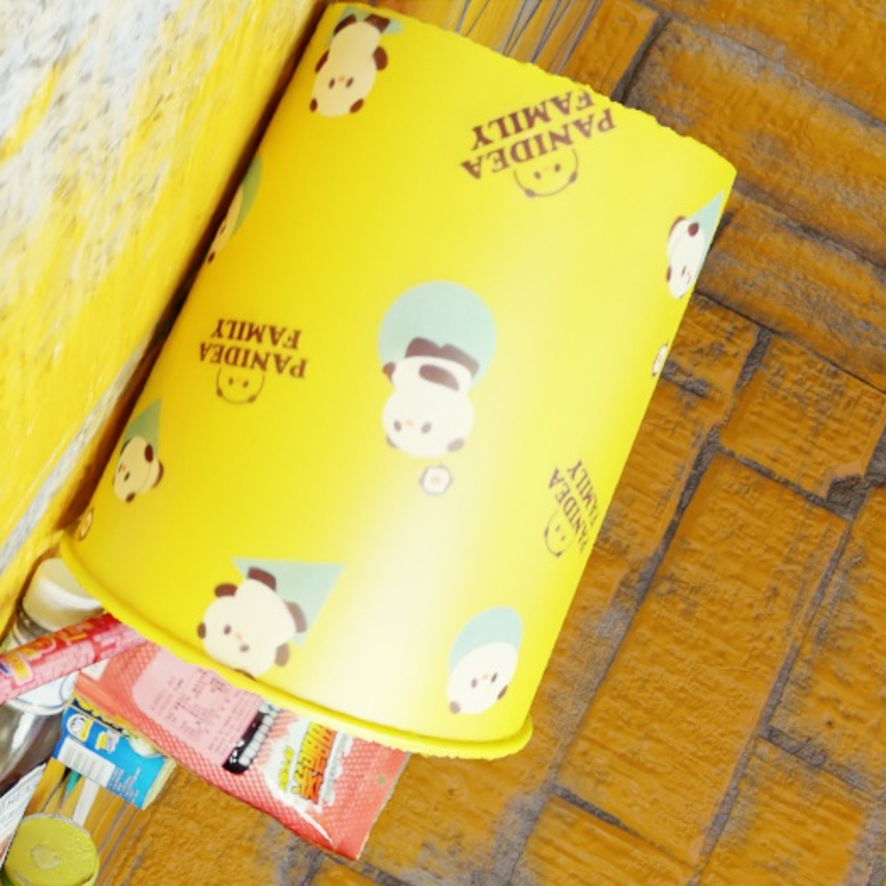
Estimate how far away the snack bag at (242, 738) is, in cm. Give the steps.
Endpoints: (85, 670), (383, 809)
Physical size ~ 19.2 cm
Apparent size = sqrt((383 - 85)**2 + (809 - 670)**2) = 329 px
Focal length ~ 1550 px
Depth = focal length * physical size / apparent size = 1550 * 19.2 / 329 = 90.5 cm
